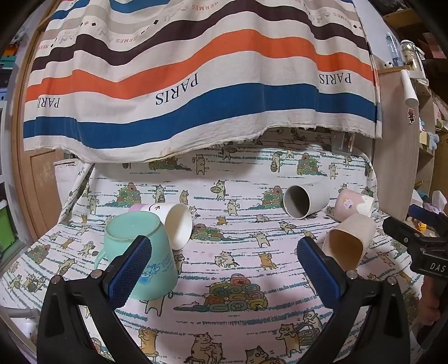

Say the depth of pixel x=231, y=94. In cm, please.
Close to 29.3 centimeters.

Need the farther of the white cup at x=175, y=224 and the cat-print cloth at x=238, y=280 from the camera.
It's the white cup.

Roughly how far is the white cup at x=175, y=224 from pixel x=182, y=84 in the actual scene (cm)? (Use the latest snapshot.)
roughly 30.1 centimeters

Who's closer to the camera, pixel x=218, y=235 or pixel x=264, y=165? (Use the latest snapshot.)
Pixel x=218, y=235, I think.

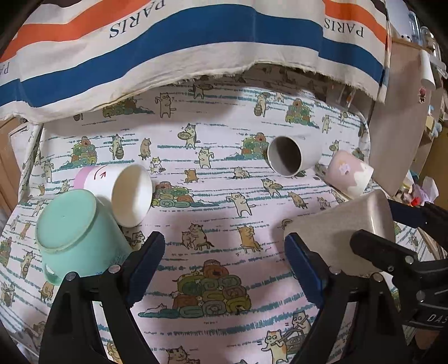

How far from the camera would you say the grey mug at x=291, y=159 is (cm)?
It's about 36.0 centimeters away.

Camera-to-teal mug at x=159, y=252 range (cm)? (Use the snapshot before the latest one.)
Maybe 17.0 centimeters.

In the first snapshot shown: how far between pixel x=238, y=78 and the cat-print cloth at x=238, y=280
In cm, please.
~34.7 centimeters

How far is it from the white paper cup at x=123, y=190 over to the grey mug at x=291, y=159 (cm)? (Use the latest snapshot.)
The distance is about 33.5 centimeters.

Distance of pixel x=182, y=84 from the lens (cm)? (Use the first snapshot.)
Looks like 33.2 centimeters.

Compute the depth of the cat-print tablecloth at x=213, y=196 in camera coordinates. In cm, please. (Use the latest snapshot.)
26.6 centimeters.

